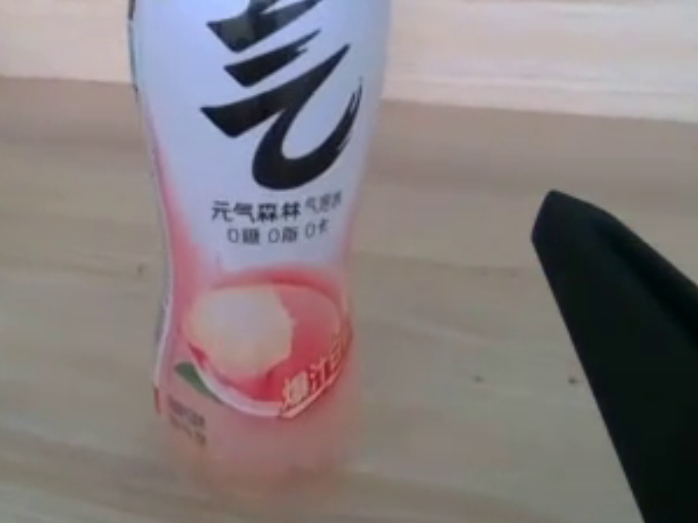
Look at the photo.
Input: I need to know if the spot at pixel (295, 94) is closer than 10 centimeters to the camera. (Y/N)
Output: N
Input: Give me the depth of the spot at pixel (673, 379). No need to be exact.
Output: 10 centimeters
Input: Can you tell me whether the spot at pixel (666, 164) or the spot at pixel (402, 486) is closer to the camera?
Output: The spot at pixel (402, 486)
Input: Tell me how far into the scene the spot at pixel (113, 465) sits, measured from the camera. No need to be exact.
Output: 24 centimeters
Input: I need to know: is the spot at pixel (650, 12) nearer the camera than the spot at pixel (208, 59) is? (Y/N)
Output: N
